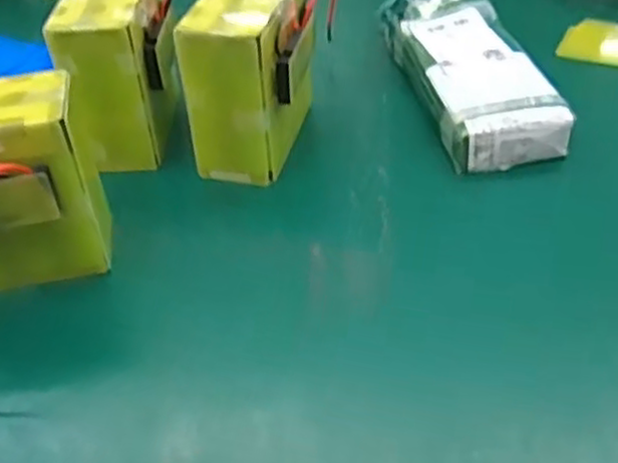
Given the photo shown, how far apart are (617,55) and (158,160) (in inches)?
19.27

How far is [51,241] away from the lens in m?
0.554

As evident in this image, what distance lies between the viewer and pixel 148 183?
2.214 feet

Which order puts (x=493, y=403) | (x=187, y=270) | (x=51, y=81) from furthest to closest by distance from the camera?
1. (x=187, y=270)
2. (x=51, y=81)
3. (x=493, y=403)

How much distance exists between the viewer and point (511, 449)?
0.459 meters

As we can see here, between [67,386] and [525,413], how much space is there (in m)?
0.313

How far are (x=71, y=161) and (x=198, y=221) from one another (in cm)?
14.3

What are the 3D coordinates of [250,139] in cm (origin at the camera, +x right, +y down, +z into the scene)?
(-5.0, -7.8, 63.1)

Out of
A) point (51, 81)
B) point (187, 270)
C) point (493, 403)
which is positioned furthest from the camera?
point (187, 270)

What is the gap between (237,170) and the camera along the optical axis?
2.146 ft

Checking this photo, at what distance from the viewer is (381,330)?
0.526 meters

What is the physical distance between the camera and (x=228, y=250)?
1.987 feet

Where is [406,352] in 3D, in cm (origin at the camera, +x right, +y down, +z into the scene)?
(6.7, 8.2, 51.3)

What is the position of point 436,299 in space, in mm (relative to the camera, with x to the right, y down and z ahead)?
(91, 48, 539)

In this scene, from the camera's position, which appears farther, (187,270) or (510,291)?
(187,270)

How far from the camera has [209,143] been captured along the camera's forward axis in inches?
25.22

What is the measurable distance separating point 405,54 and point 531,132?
189mm

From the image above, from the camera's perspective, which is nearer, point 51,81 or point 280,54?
point 51,81

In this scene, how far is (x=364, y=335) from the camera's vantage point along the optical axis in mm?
525

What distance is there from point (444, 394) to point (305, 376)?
0.093 meters

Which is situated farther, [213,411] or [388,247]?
[388,247]

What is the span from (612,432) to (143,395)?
299 mm

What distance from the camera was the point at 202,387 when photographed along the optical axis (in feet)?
1.672
